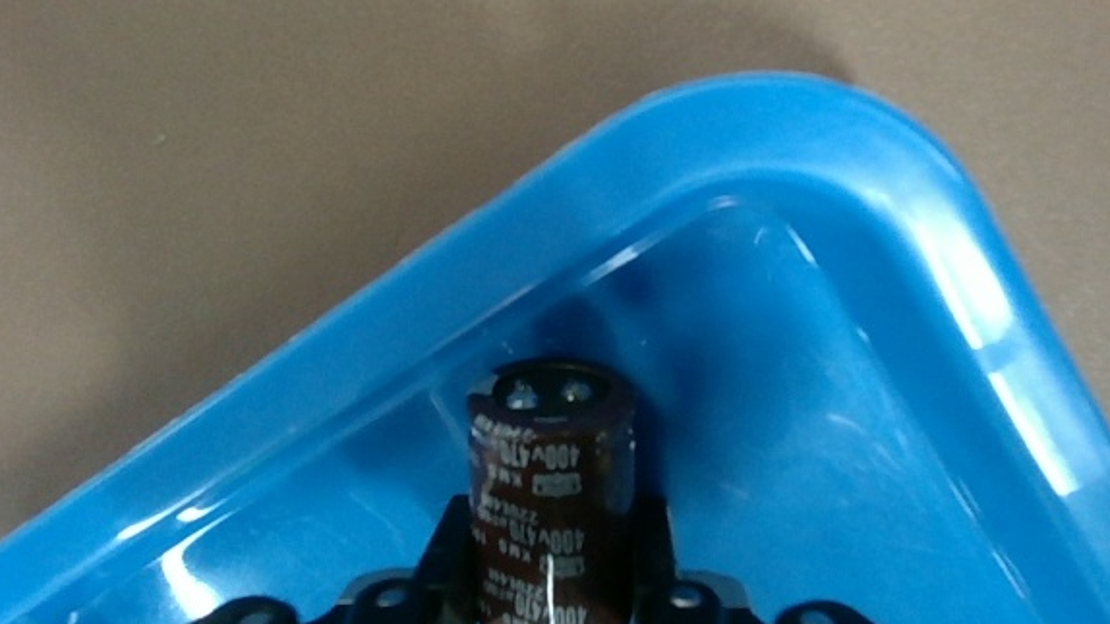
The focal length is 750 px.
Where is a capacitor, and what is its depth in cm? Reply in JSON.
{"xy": [548, 547], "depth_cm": 12.6}
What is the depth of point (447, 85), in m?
0.14
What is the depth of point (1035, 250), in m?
0.13
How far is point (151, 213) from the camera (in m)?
0.15
